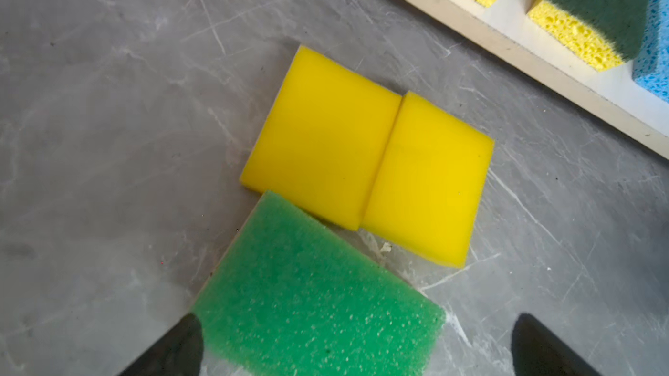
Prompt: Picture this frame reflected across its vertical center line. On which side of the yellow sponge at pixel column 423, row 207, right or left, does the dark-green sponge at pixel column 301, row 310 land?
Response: Right

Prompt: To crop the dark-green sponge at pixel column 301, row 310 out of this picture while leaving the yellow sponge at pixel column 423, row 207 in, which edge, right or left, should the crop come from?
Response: Left

